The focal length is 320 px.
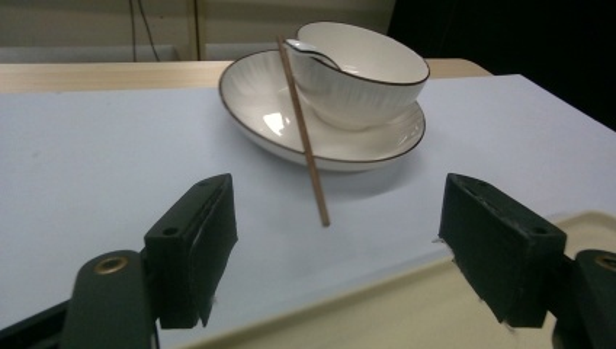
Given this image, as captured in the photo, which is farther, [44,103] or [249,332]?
[44,103]

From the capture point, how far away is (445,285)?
18.9 centimetres

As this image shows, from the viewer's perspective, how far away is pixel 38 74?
31.5 centimetres

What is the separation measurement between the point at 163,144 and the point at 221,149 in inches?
1.71

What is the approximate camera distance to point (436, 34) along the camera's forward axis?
1272 mm

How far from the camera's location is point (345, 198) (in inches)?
9.24

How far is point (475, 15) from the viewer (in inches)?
44.04

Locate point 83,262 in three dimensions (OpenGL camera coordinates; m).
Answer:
(-0.120, -0.047, -0.166)

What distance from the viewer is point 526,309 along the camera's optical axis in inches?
2.64

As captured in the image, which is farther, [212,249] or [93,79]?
[93,79]

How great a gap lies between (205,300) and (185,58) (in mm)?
1486

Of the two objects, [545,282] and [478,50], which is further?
[478,50]

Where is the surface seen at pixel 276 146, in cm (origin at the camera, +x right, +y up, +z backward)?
(-2.1, 1.9, -21.5)

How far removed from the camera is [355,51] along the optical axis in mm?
299

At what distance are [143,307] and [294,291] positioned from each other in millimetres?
130

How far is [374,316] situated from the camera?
0.168m

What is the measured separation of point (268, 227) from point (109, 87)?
0.809ft
